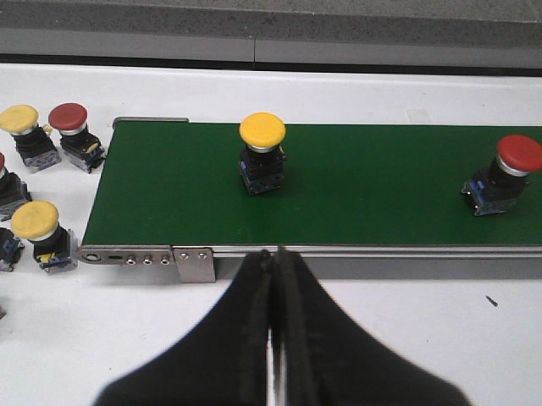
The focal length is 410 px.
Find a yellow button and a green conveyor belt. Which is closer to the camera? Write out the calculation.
Yellow button: pixel (262, 130), depth ≈ 33.5 cm
Green conveyor belt: pixel (366, 185), depth ≈ 40.3 cm
Depths: 33.5 < 40.3
Answer: yellow button
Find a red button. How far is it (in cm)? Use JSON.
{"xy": [69, 116], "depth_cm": 42.9}
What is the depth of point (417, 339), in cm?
38.6
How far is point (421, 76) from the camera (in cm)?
61.5
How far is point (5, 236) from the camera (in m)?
0.389
